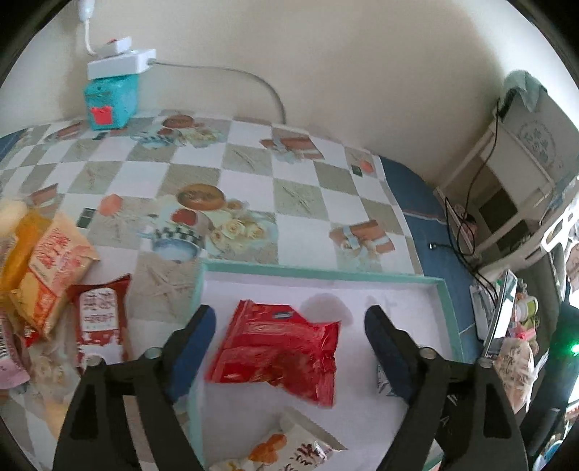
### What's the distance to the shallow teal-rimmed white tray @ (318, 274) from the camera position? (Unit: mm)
Roughly 194 mm.

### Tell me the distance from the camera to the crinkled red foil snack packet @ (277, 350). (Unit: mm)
Roughly 135 mm.

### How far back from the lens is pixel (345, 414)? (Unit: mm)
The depth is 153 mm.

